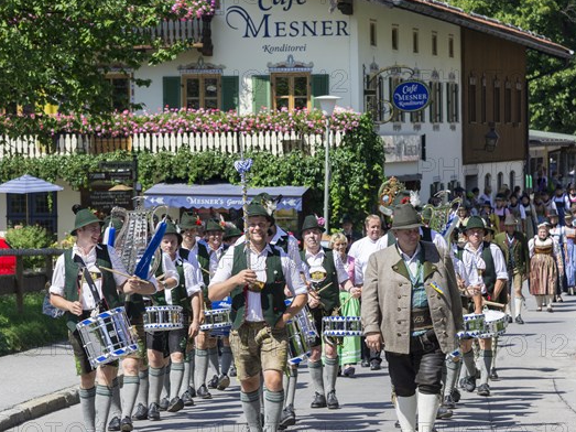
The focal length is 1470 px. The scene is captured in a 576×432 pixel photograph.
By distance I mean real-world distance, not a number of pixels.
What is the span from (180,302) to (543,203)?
29.0 metres

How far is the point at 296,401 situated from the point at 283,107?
2166 centimetres

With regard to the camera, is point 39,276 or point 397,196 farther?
point 39,276

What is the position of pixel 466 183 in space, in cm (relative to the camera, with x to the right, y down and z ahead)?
(592, -108, 4873)

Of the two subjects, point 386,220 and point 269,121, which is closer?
point 386,220

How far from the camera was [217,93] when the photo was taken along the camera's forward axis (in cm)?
3739

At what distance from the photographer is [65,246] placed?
2608 cm

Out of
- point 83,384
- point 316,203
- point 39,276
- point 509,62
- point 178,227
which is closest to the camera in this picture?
point 83,384

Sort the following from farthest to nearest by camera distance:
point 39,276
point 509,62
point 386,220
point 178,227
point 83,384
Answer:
point 509,62 → point 386,220 → point 39,276 → point 178,227 → point 83,384

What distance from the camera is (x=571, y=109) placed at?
211 feet

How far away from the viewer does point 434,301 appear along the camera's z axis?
11.3m

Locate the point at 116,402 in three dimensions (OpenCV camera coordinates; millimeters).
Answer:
(-1511, 1642, 12928)

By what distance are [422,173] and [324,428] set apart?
30021mm

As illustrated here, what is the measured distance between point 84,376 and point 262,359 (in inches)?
60.8

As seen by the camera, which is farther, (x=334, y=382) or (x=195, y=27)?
(x=195, y=27)

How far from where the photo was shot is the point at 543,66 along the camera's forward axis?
65.0 metres

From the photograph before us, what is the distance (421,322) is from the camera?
37.0 ft

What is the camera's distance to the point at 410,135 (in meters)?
41.0

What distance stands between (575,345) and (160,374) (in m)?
8.85

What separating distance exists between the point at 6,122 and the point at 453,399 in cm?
1179

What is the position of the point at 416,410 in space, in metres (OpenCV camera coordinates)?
(1.01, 1.52, 11.49)

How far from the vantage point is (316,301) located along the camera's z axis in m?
14.6

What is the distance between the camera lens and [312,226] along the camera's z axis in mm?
15138
